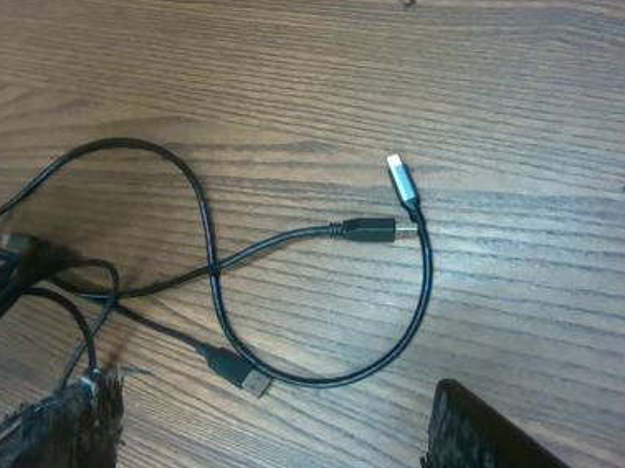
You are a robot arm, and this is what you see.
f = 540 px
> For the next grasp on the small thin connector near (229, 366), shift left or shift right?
Left
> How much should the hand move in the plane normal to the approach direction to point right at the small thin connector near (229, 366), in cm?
Left by 3 centimeters, down by 15 centimeters
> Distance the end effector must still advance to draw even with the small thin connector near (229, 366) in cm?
18 centimeters
